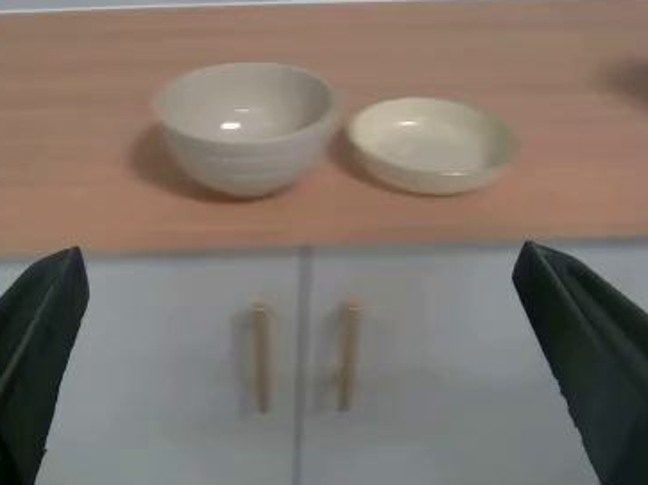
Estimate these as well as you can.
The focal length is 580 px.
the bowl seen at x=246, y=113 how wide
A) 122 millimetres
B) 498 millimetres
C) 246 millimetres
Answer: A
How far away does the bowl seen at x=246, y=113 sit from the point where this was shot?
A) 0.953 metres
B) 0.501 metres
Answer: B
